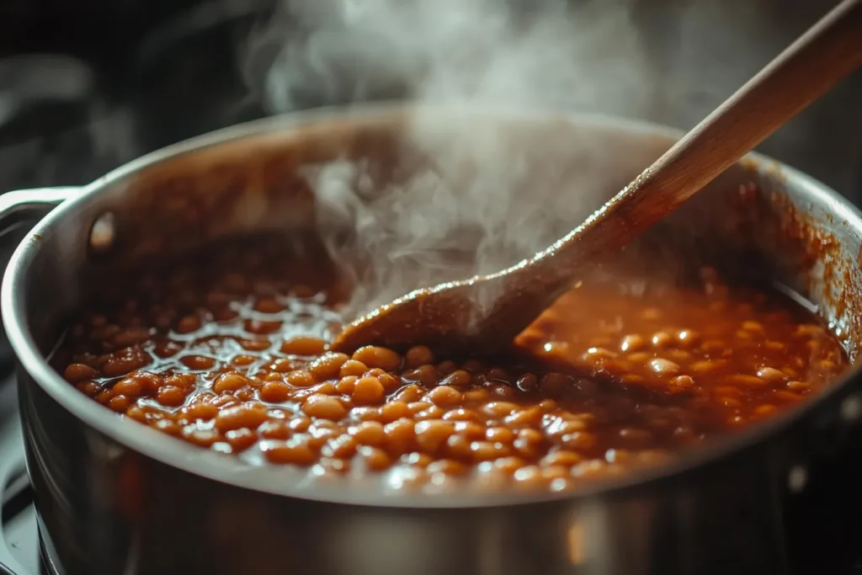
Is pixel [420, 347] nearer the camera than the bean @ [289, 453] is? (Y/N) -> N
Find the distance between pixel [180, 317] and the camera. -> ~39.1cm
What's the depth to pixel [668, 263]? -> ~41.5cm
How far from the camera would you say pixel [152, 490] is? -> ~26.1cm
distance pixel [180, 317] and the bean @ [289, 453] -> ~9.8cm
